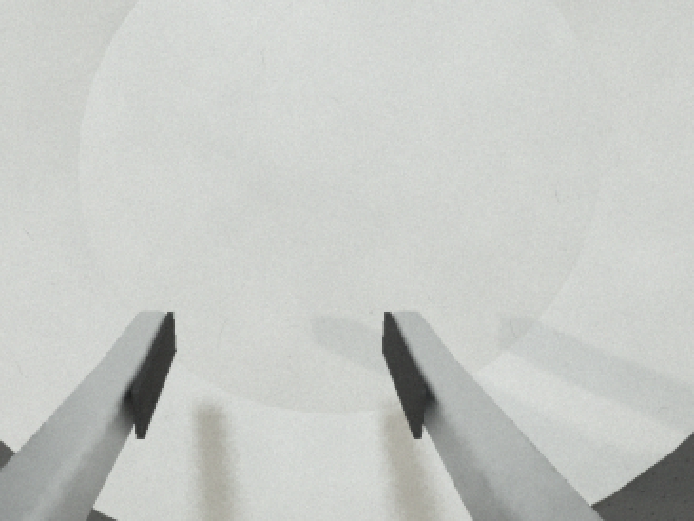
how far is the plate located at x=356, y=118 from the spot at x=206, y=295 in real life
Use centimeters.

Around 7.2cm.

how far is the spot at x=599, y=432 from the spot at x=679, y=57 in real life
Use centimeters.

Around 11.5cm.

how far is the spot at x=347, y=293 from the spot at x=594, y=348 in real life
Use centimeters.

Around 7.9cm.

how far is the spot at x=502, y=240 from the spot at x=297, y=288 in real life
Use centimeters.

Around 6.4cm.

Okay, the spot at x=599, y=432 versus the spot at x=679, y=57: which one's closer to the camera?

The spot at x=679, y=57 is closer to the camera.

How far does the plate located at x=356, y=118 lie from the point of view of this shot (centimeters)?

Looks like 15.0cm.

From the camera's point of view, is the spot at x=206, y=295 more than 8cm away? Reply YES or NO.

YES

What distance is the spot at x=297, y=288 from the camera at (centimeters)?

It's about 16.8cm away.

